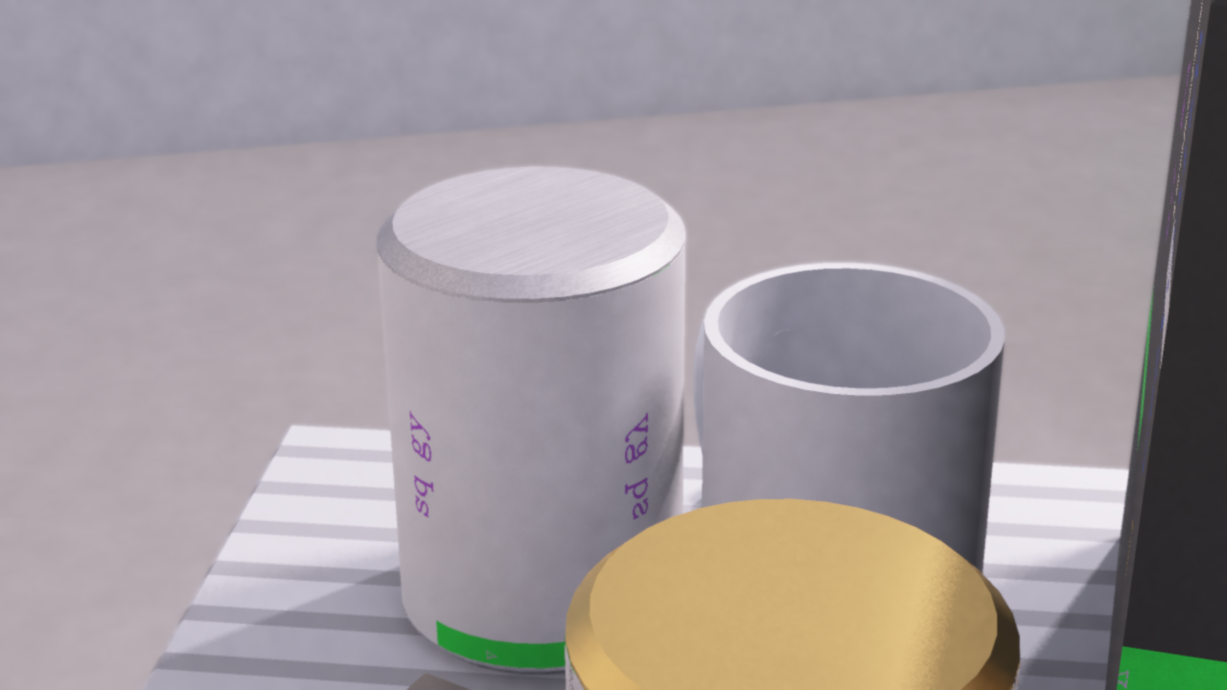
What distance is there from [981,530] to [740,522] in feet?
0.393

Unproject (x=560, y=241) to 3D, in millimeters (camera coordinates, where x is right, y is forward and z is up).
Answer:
(-12, 441, 24)

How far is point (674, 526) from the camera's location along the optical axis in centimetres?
33.1

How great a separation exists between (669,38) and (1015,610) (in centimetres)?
300.1

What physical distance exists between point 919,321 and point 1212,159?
15.5 cm

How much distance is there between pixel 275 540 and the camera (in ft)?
1.741

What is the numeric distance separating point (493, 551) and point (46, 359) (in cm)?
231.4

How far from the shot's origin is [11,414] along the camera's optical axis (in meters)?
2.501

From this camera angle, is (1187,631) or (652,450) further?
(652,450)

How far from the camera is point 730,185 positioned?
318.9cm

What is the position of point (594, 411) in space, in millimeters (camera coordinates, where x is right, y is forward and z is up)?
(-4, 439, -15)

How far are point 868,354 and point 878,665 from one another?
17.7cm

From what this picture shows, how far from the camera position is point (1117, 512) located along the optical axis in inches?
21.26

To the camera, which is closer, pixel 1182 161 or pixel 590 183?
pixel 1182 161

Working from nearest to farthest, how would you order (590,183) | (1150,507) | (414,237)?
(1150,507), (414,237), (590,183)

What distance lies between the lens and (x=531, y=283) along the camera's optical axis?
42.4cm

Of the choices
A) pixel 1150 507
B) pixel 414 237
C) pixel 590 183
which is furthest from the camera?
pixel 590 183

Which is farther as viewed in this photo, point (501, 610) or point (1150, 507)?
point (501, 610)

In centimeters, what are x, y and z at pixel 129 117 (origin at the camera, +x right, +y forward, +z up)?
(-84.0, 329.8, 39.5)

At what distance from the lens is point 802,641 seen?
0.300m

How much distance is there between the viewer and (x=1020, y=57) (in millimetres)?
3589

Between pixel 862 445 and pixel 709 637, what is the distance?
11.1 centimetres

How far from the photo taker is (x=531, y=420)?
437 millimetres
